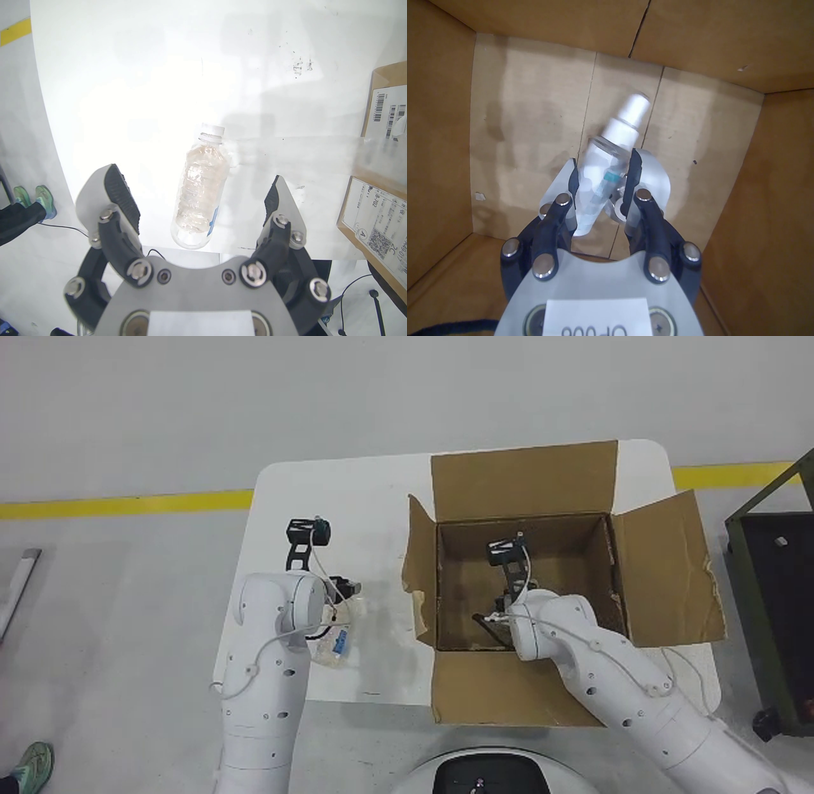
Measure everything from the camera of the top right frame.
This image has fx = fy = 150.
depth from camera for pixel column 568, row 15
(Unit: millimeters)
Answer:
89 mm
If you stretched a string from pixel column 742, row 54 straight to pixel column 583, row 101, how long would it be in millimeters?
Answer:
122 mm
Need depth of pixel column 484, row 58 from the camera. (Unit: millimeters)
Answer:
133 mm
i need the depth for pixel column 660, row 233
(Unit: millimeters)
Answer:
69 mm
Depth of pixel column 748, row 145 from the viewer in millimeters?
Answer:
148 mm
what is distance of pixel column 742, row 54 to the camera
(Unit: millimeters)
Answer:
87 mm
